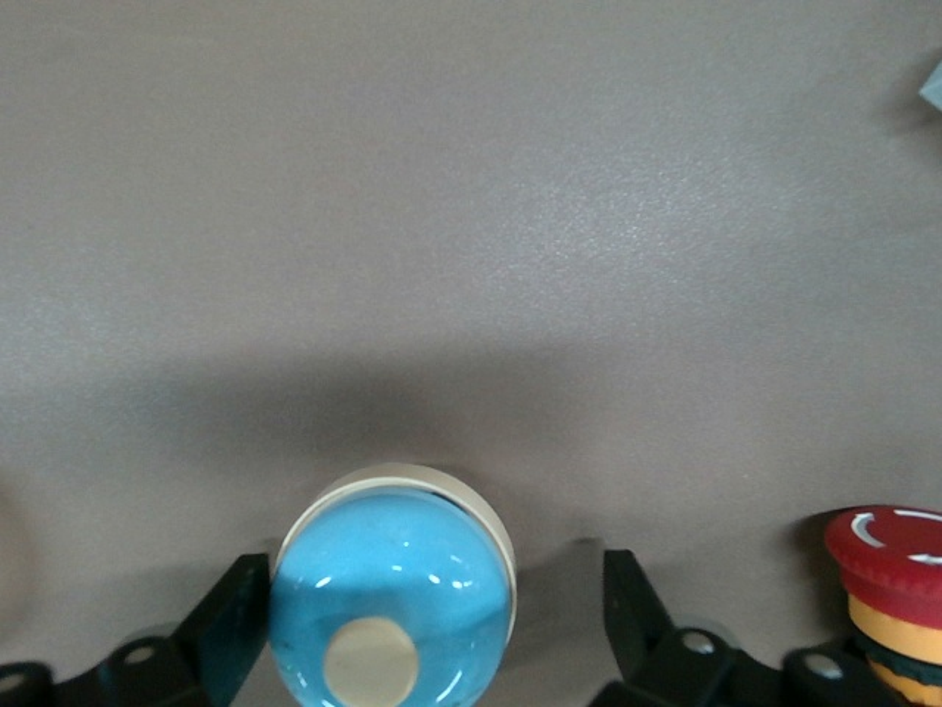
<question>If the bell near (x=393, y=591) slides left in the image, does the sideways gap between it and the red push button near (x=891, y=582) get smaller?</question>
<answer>No.</answer>
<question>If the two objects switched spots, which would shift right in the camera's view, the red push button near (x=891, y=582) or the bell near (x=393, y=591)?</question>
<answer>The bell.</answer>
